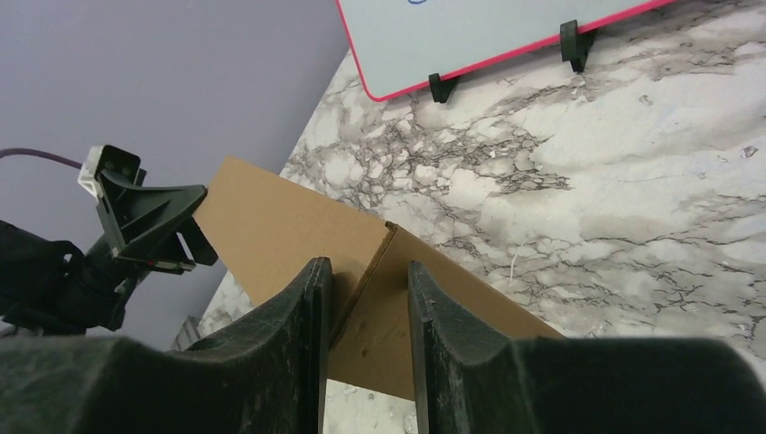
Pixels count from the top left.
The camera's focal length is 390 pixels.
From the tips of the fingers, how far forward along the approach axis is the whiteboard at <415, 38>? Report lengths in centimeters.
36 cm

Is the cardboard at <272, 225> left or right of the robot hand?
Left

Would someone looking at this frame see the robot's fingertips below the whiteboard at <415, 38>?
Yes

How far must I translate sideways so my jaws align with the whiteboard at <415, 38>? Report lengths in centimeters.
Right by 4 cm

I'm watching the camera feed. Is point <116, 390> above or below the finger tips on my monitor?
Below

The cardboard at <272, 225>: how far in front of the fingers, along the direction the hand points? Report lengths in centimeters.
5 cm

